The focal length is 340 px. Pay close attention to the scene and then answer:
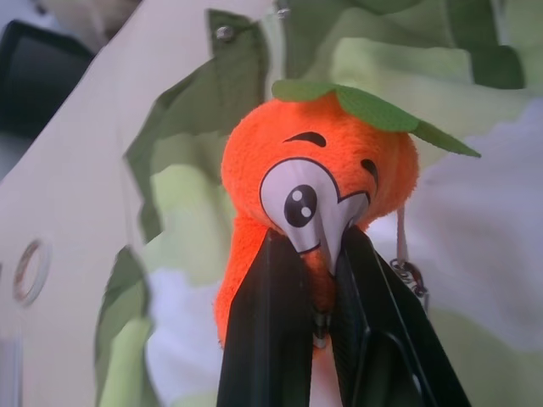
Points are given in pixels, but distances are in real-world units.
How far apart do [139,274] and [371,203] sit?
0.859ft

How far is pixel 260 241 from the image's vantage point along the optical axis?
0.277 ft

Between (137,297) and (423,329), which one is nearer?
(423,329)

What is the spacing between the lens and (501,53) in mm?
178

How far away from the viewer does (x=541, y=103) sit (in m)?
0.158

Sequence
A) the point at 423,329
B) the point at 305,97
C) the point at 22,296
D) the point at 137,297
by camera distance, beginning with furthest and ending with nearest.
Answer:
1. the point at 22,296
2. the point at 137,297
3. the point at 305,97
4. the point at 423,329

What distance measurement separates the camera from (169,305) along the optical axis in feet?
0.821

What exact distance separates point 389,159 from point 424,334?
0.041 m

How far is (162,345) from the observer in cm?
24.1

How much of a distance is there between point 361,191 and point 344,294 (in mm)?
24

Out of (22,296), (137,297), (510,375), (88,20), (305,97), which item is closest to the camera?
(305,97)

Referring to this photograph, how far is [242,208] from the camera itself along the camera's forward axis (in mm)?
91

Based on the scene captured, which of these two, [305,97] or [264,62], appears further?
[264,62]

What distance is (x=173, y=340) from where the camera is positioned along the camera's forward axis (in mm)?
237

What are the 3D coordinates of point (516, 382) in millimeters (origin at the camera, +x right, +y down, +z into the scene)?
(95, 69, 128)

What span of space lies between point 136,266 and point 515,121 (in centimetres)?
29.7

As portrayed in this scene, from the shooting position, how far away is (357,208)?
7.7cm

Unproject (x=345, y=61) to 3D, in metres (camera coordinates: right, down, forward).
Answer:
(0.050, -0.097, 0.226)

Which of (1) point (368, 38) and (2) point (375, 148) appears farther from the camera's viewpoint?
(1) point (368, 38)

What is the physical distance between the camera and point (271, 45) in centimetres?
27.3

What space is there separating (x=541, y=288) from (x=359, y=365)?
0.118 m

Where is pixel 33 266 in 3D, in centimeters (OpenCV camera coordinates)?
(-33.7, 8.8, 46.7)
